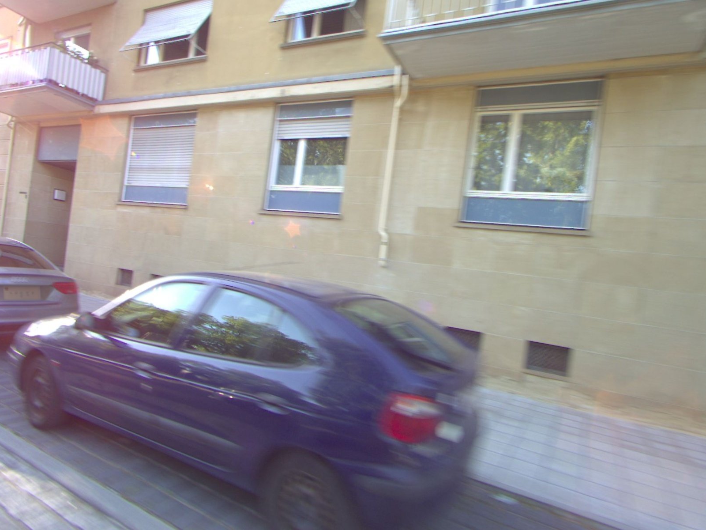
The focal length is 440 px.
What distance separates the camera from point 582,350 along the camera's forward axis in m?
6.05

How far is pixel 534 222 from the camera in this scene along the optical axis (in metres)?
6.57

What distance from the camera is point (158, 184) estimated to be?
10.3 m

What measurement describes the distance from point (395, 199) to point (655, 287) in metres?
3.86

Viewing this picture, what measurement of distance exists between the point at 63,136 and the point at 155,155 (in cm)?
383

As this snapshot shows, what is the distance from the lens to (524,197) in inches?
263

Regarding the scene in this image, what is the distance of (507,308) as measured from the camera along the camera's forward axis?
652 cm

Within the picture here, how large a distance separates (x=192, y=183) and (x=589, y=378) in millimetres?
8302

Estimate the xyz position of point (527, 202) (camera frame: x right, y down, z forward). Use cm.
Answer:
(261, -90, 665)

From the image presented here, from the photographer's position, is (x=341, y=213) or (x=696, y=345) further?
(x=341, y=213)

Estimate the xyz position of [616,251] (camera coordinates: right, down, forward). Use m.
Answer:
(3.53, -0.17, 5.96)

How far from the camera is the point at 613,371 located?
19.3 feet

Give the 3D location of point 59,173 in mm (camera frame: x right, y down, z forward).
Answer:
(-9068, -2718, 13243)

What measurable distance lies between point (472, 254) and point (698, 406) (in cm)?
331

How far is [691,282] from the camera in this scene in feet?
18.4

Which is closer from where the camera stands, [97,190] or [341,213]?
[341,213]

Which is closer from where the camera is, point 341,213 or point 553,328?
point 553,328

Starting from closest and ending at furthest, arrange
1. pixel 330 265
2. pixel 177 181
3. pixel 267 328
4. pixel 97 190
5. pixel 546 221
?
pixel 267 328 < pixel 546 221 < pixel 330 265 < pixel 177 181 < pixel 97 190

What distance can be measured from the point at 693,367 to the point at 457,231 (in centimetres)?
343

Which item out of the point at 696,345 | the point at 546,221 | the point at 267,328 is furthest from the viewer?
the point at 546,221

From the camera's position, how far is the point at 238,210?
893 centimetres

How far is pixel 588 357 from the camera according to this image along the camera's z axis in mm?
6007

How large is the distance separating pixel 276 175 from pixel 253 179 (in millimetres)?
473
